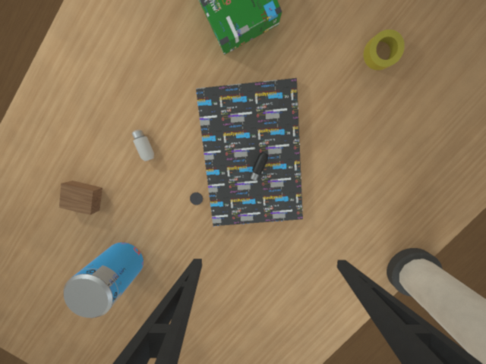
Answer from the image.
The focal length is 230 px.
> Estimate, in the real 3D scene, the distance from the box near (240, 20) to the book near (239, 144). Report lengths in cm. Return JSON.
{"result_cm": 17.5}
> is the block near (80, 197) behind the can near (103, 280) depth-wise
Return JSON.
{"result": true}
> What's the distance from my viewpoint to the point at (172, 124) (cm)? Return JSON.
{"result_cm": 38.9}
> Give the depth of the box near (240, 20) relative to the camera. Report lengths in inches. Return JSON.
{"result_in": 12.6}
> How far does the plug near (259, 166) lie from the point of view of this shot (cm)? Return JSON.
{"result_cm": 36.7}
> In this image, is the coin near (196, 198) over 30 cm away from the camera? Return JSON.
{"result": true}
